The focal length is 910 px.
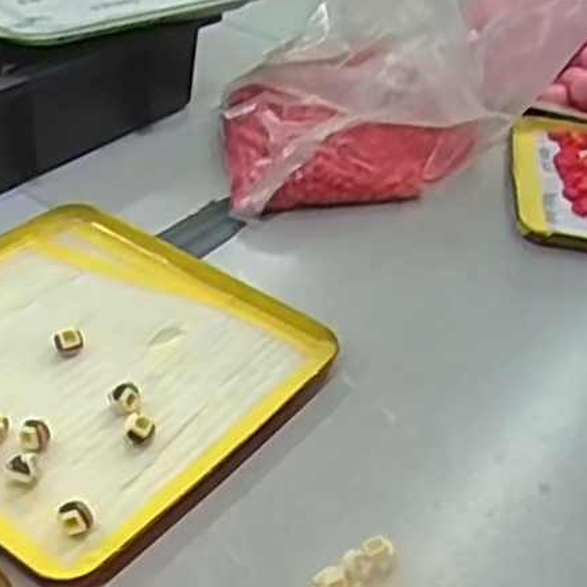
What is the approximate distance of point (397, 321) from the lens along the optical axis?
58.5 centimetres

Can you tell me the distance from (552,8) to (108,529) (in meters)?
0.48

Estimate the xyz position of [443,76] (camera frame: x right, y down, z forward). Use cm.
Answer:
(10.8, -15.6, 66.8)

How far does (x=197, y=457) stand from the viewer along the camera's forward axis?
47.5 cm

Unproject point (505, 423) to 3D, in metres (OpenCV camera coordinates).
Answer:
(0.123, 0.075, 0.528)

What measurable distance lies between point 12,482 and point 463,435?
0.816 feet

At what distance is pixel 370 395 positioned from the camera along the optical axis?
0.54 m

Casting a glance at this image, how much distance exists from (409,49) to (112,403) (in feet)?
1.15

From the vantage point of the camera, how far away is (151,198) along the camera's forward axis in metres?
0.70

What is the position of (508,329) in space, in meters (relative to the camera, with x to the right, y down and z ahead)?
(0.138, 0.023, 0.590)

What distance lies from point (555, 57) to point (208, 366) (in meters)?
0.35

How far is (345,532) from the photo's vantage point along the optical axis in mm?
453

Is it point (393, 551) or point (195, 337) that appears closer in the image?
point (393, 551)

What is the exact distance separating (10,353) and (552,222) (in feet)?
1.34

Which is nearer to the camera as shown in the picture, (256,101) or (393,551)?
(393,551)

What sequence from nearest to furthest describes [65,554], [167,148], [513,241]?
[65,554] < [513,241] < [167,148]

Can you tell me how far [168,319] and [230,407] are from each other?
3.37 inches

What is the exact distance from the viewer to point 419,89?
2.244ft

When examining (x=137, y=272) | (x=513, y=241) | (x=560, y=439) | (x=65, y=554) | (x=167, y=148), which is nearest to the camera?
(x=65, y=554)

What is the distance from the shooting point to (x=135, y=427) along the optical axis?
47.9 cm

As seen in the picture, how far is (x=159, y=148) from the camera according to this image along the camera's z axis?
2.487 feet

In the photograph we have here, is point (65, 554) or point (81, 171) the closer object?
point (65, 554)

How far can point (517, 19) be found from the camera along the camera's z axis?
26.62 inches
